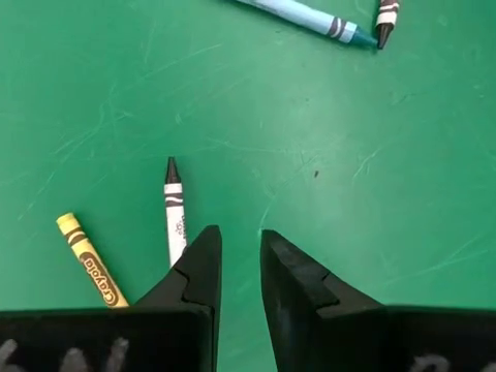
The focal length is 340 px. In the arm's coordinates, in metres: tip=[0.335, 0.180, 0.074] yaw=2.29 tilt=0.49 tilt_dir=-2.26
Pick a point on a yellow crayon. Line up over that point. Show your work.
Yellow crayon: pixel (91, 274)
Where the gripper would land: (241, 238)
Error right in the picture: about -0.073 m
Error up in the picture: about -0.018 m
Picture right, in the arm's axes = (cos(yaw), sin(yaw)) = (cos(2.29), sin(2.29)) = (-0.659, 0.752)
Picture up, in the arm's axes = (-sin(yaw), cos(yaw)) = (-0.752, -0.659)
Move = error right * picture right + error up * picture up = -0.073 * (-0.659, 0.752) + (-0.018) * (-0.752, -0.659) = (0.062, -0.043) m
New position = tip + move = (0.335, 0.180) + (0.062, -0.043) = (0.397, 0.137) m
Length of the move = sqrt(0.062^2 + (-0.043)^2) = 0.075 m
Already lined up (within 0.02 m)? 0.075 >= 0.02, so no
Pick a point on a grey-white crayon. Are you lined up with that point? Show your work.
Grey-white crayon: pixel (174, 211)
Where the gripper would land: (241, 238)
Error right in the picture: about -0.032 m
Error up in the picture: about 0.012 m
Picture right, in the arm's axes = (cos(yaw), sin(yaw)) = (cos(2.29), sin(2.29)) = (-0.659, 0.752)
Picture up, in the arm's axes = (-sin(yaw), cos(yaw)) = (-0.752, -0.659)
Move = error right * picture right + error up * picture up = -0.032 * (-0.659, 0.752) + 0.012 * (-0.752, -0.659) = (0.012, -0.032) m
New position = tip + move = (0.335, 0.180) + (0.012, -0.032) = (0.347, 0.148) m
Length of the move = sqrt(0.012^2 + (-0.032)^2) = 0.034 m
Lined up (within 0.02 m)? 0.034 >= 0.02, so no
